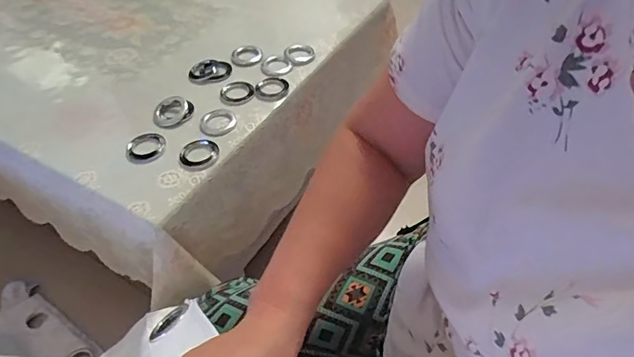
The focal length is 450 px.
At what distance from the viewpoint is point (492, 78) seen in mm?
271

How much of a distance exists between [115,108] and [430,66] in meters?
0.704

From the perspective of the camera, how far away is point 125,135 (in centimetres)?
82.0

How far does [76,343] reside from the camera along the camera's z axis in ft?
3.196

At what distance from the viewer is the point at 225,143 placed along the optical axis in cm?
74.9

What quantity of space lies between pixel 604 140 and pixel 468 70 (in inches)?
3.73

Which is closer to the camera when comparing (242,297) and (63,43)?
(242,297)

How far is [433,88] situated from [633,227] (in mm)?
158

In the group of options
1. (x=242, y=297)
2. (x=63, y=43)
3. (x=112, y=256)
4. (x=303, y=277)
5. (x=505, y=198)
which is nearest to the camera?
(x=505, y=198)

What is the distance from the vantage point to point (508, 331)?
251 millimetres

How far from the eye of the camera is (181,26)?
39.96 inches

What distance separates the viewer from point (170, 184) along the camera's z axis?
2.278 ft

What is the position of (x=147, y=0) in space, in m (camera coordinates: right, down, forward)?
(-0.422, -0.444, 1.114)

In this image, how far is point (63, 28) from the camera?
1049mm

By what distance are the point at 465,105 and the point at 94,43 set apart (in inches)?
37.95

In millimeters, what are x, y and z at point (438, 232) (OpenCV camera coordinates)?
(90, 40, 331)

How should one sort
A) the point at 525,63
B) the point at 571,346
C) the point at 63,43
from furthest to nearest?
1. the point at 63,43
2. the point at 525,63
3. the point at 571,346

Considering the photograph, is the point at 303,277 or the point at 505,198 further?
the point at 303,277

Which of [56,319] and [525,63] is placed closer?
[525,63]

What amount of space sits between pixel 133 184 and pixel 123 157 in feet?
0.327

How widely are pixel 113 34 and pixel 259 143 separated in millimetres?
502

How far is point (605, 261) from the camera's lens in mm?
216

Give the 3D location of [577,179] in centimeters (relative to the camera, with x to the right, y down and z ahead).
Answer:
(13.6, 0.0, 23.4)
